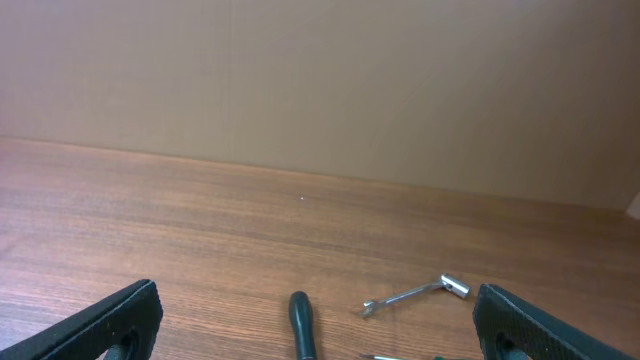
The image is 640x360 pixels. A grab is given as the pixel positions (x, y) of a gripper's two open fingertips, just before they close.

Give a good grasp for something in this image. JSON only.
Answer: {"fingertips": [[447, 302], [456, 275]]}

